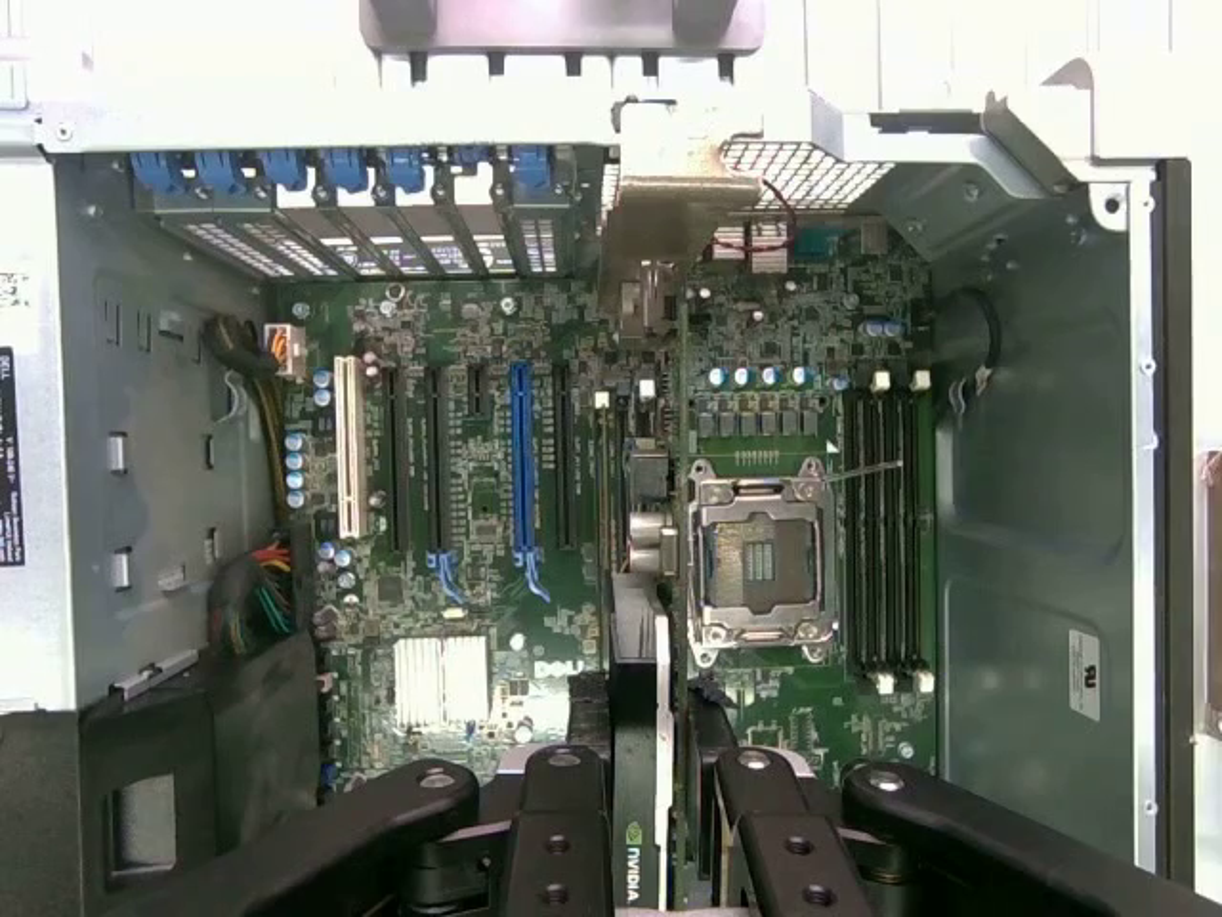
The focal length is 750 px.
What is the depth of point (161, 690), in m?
0.249
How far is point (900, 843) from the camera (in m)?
0.096
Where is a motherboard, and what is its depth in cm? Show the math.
Pixel: (493, 457)
Endpoints: (311, 543), (931, 500)
Span in pixels = √((931 - 311)² + (543 - 500)²) = 621 px
Actual span ≈ 30.6 cm
Distance = focal length · actual span / span in pixels = 750 · 30.6 / 621 = 37.0 cm
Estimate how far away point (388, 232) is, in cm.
29.1
